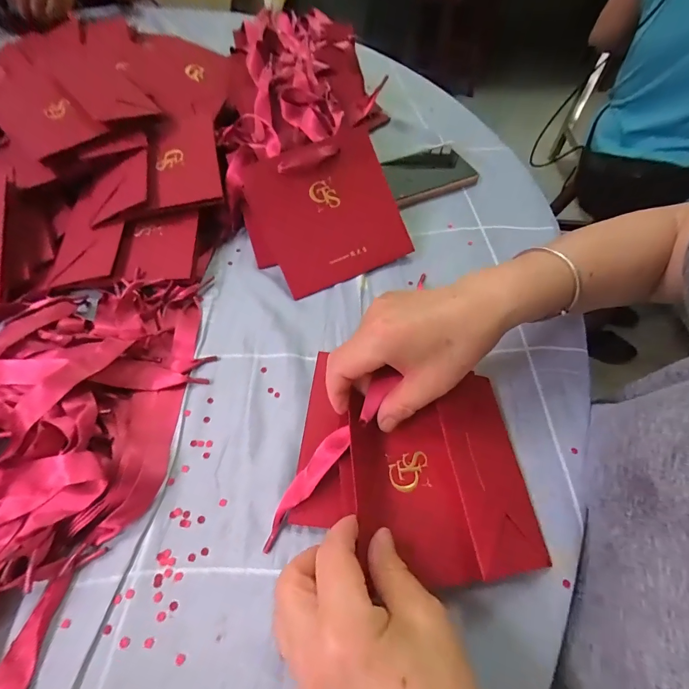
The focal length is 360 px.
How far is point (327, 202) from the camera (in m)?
0.373
